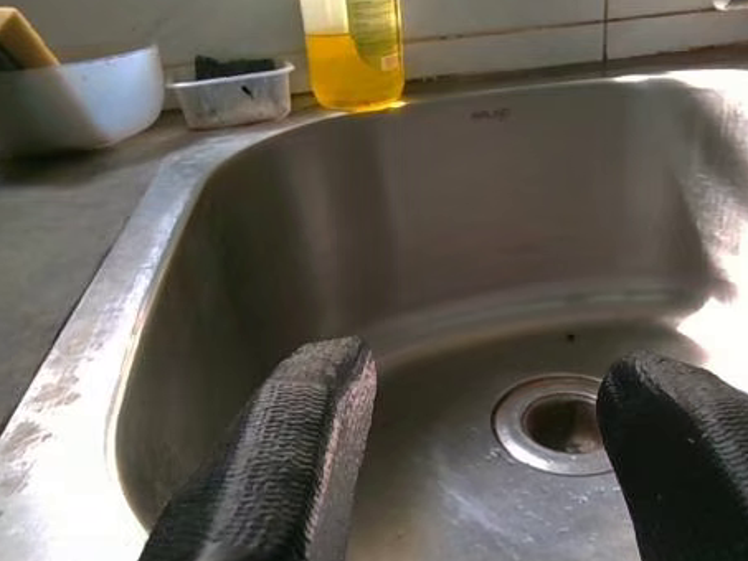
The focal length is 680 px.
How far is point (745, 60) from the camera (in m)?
0.536
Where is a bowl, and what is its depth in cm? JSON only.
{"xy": [76, 106], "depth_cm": 40.0}
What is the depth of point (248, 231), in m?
0.395
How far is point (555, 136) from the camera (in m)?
0.521
